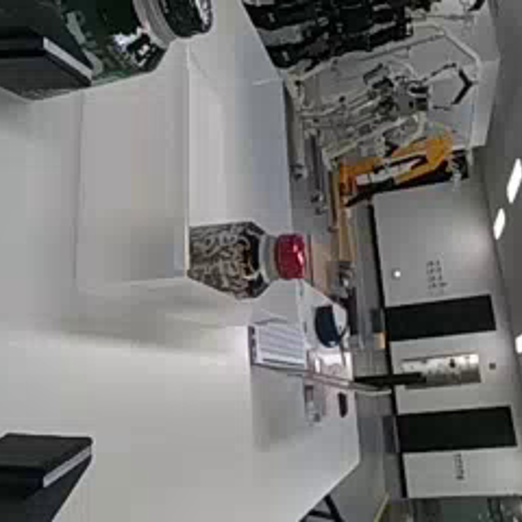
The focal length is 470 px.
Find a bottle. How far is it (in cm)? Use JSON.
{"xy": [244, 257], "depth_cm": 37.2}
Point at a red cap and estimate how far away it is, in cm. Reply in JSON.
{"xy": [288, 244], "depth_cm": 37.9}
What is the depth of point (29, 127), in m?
0.309
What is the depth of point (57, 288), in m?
0.313
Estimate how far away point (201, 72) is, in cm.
58.9
